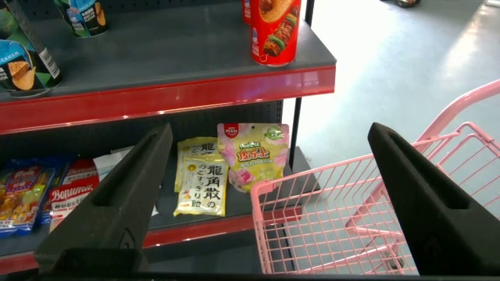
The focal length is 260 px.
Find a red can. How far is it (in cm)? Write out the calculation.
Position in the image: (273, 31)
Edge pixels: (251, 33), (298, 33)
Size in the image = 298 - 251 = 47 px
Physical size ~ 6.1 cm
Distance = focal length * physical size / size in the image = 260 * 6.1 / 47 = 33.7 cm
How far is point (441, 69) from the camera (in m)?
2.06
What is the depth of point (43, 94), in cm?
33.4
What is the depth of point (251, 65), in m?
0.36
